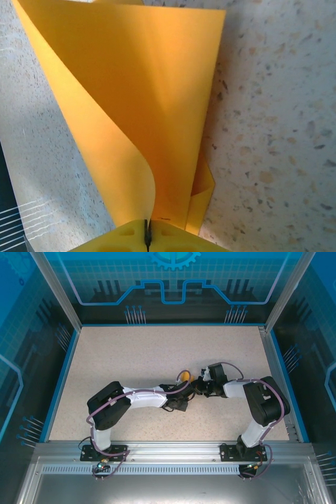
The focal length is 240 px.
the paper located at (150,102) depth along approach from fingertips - 1.8 cm.
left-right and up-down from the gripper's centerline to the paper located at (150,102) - 0.1 cm to the right, 4.8 cm up.
